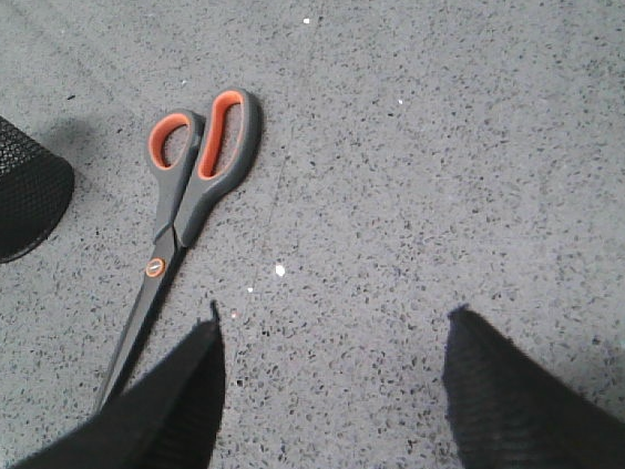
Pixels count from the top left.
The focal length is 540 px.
Query: How far does the hand have to reach forward to get level with the scissors?
a: 35.2 cm
b: 10.7 cm
c: 63.9 cm
d: 19.4 cm
Result: d
Query: Should the hand be moved left or right to match up with the scissors?
a: right
b: left
Result: b
